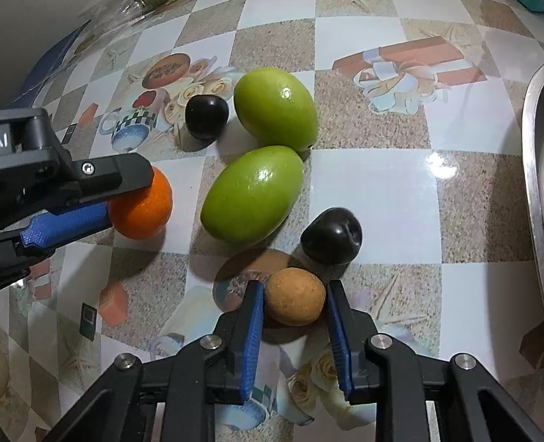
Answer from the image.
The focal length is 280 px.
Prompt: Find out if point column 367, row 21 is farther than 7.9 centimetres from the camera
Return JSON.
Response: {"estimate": true}

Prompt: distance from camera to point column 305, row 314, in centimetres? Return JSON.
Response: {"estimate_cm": 11.4}

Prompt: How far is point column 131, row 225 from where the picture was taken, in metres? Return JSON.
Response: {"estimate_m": 0.128}

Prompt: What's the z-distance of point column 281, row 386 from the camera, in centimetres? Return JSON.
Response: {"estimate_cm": 12.3}

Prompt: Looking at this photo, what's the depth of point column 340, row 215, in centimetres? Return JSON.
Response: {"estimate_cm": 11.9}

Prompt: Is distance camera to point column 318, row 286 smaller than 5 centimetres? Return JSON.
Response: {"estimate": false}

